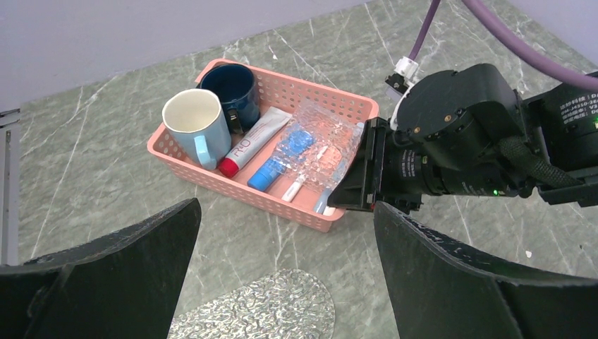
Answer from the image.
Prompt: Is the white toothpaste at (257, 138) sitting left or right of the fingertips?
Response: left

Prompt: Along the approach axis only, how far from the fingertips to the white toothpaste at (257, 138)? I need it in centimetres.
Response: ~28.2 cm

